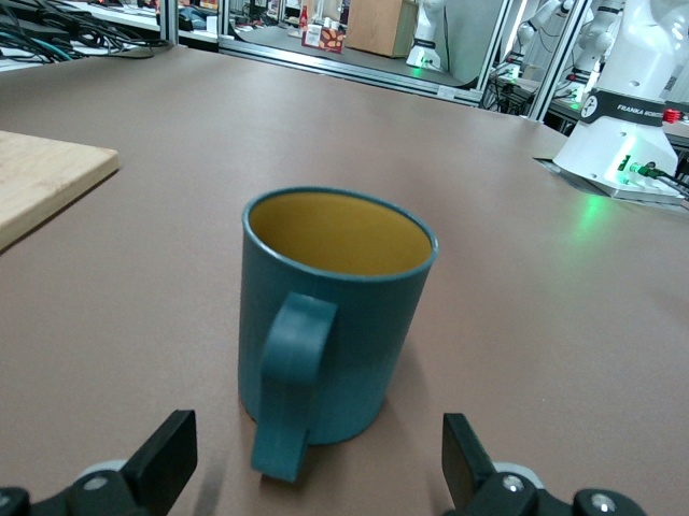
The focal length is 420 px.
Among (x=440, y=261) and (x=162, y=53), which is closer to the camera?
(x=440, y=261)

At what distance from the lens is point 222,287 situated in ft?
0.912

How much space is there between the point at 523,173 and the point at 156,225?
0.610 meters

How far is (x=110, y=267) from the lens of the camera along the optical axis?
0.274m

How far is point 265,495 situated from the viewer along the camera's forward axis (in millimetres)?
167

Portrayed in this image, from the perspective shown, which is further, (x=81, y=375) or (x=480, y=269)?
(x=480, y=269)

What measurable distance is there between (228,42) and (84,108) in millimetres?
1394

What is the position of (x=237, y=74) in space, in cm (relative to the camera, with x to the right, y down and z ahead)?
(-27.2, -46.3, 102.2)

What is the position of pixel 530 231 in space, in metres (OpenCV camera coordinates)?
(0.210, -0.036, 0.479)

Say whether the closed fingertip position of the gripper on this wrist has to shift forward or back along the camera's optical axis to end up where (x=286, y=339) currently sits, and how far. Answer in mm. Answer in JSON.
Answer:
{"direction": "back", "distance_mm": 32}

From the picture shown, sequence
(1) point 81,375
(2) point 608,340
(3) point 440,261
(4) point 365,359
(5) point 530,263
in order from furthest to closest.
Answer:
(5) point 530,263 > (3) point 440,261 > (2) point 608,340 > (1) point 81,375 > (4) point 365,359

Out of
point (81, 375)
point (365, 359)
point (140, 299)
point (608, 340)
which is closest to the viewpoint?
point (365, 359)

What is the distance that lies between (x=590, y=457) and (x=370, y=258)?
0.503ft

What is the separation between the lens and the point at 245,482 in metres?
0.170

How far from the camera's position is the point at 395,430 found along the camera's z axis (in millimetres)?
207

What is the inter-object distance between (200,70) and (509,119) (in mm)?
895

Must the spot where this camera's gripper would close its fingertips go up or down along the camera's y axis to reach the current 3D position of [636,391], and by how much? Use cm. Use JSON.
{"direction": "down", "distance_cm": 2.1}

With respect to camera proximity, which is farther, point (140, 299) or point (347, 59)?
point (347, 59)

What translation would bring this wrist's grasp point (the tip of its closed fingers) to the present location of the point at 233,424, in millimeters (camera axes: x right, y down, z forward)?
(-43, 13, 28)

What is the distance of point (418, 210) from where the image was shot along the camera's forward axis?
0.469 metres

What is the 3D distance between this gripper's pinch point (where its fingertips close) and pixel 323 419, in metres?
0.015

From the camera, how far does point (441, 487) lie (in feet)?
0.604

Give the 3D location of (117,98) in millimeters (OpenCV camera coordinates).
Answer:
(-351, -251, 632)

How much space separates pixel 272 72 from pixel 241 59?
0.178m

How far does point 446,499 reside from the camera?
0.589 ft

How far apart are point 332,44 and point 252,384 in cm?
233.8

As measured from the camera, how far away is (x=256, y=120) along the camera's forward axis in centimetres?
67.4
